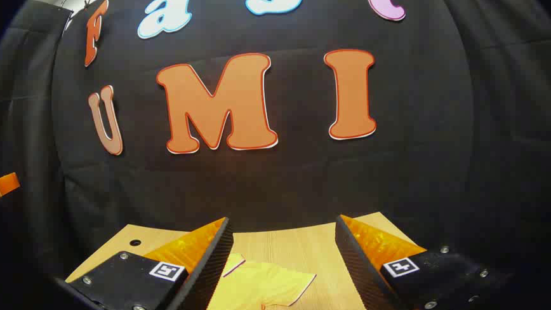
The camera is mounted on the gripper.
camera depth of the spot at pixel column 374, row 0:
434 mm
measured distance the spot at pixel column 183, row 7 to the table at column 308, row 253:
1003 mm
closest between the table at column 308, row 253 and the spot at pixel column 174, row 223:
the table at column 308, row 253
d(the spot at pixel column 374, row 0, the spot at pixel column 379, row 43):
198 mm
